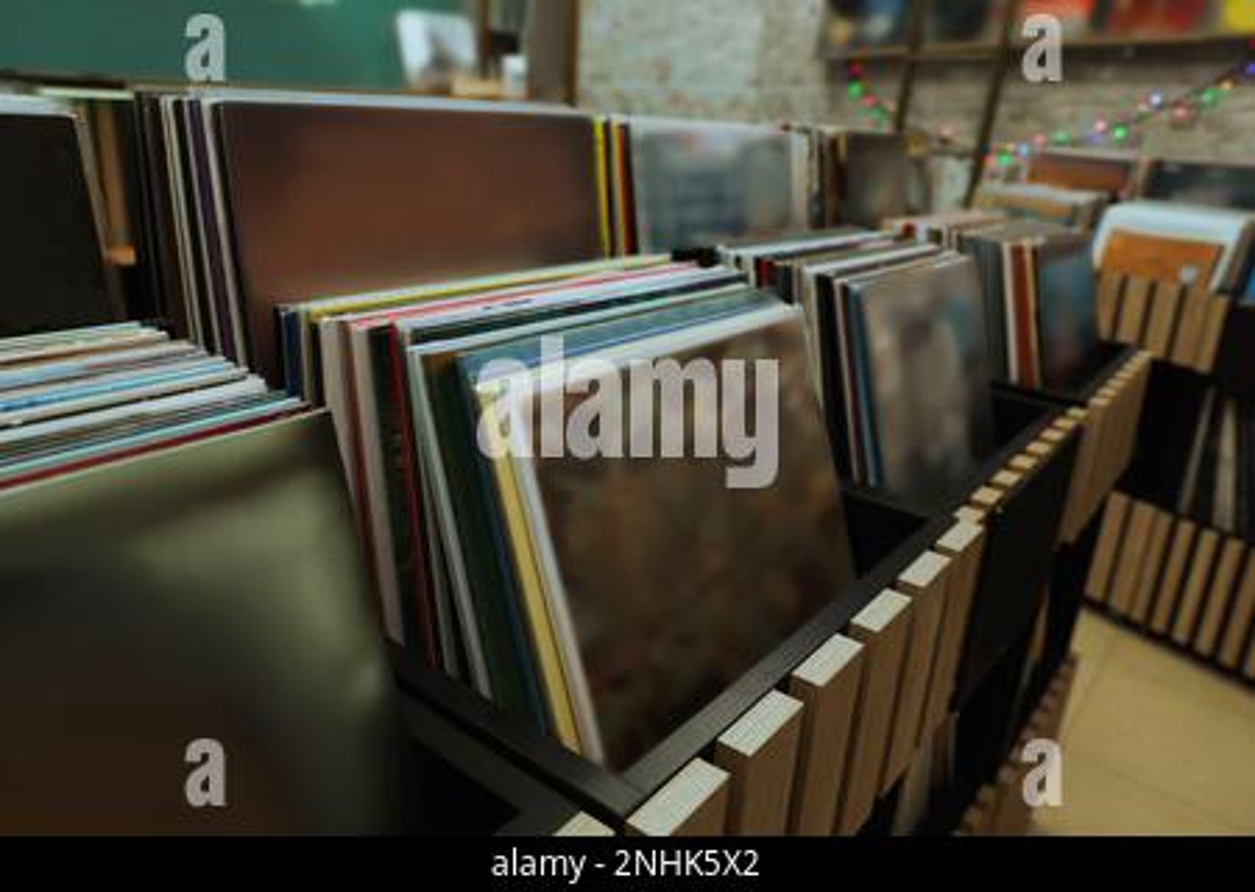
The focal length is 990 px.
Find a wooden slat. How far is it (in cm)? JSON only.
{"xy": [874, 703], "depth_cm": 73.4}
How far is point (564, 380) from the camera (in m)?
0.671
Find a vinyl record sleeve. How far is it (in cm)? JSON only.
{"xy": [690, 531], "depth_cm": 75.7}
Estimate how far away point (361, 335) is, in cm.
67.5
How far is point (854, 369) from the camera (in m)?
0.986
